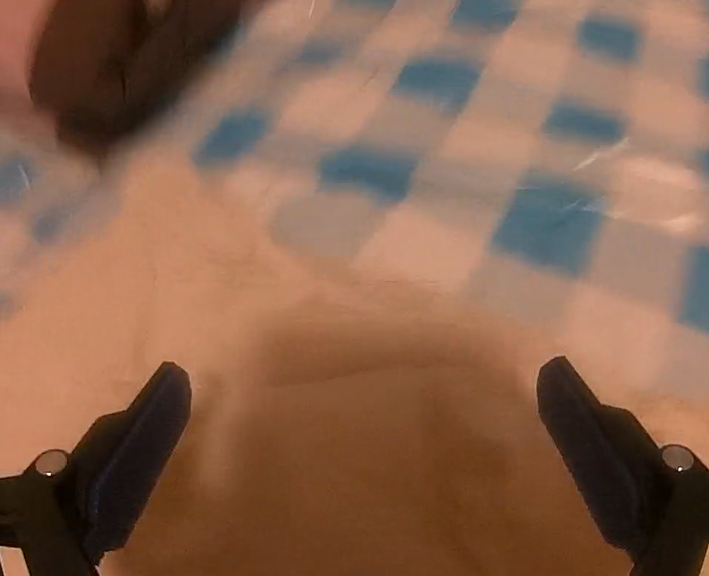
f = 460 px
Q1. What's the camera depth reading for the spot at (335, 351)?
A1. 0.216 m

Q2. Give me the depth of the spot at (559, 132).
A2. 0.262 m

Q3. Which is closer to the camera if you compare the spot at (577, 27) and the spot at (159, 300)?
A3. The spot at (159, 300)

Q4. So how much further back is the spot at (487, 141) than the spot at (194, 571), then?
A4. 0.093 m

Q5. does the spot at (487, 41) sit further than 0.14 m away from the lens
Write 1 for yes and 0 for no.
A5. 1

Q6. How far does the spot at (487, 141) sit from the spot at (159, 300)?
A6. 0.220 m

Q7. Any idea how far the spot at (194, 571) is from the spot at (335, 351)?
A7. 0.129 m

